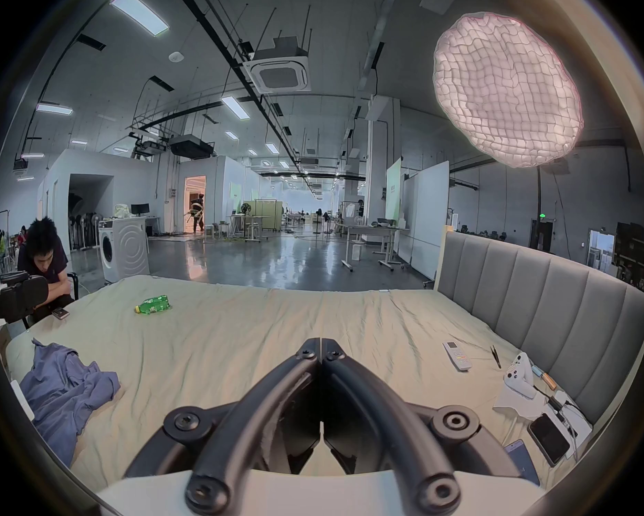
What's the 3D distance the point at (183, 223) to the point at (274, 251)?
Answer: 4.63 metres
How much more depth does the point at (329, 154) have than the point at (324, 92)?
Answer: 2.69 metres
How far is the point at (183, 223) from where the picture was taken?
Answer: 6.11 metres
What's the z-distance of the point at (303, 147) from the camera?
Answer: 7.26 metres
